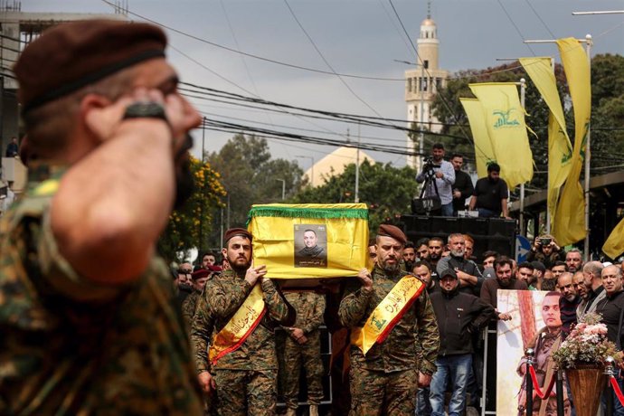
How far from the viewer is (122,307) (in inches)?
72.3

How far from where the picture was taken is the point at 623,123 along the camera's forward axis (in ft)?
216

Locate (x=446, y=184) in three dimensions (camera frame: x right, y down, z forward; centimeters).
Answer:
(232, -41, 2133)

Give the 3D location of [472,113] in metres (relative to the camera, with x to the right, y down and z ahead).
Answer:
(4.25, -2.50, 32.78)

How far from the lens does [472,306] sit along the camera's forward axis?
15.0m

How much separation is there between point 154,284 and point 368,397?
10.0m

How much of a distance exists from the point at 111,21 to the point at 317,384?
1251 cm

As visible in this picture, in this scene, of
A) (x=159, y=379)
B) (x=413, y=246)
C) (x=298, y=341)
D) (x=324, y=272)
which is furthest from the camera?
(x=413, y=246)

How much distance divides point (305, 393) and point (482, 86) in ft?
63.5

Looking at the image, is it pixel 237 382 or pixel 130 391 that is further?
pixel 237 382

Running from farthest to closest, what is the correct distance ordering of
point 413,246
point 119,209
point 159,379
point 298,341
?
1. point 413,246
2. point 298,341
3. point 159,379
4. point 119,209

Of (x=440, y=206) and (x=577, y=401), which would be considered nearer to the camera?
(x=577, y=401)

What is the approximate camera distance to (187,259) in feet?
194

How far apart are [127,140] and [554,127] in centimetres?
2763

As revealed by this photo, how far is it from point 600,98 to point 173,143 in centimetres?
7163

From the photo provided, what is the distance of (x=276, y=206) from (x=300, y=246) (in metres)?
0.51

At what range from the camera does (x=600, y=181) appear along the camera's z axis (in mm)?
31703

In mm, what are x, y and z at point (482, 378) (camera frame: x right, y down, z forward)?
(2107, 2107, 15289)

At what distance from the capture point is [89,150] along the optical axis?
1.87 metres

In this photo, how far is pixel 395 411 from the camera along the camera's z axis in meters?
11.8

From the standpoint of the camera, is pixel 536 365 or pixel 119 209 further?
pixel 536 365

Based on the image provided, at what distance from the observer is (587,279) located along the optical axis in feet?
48.9

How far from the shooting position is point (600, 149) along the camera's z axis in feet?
206
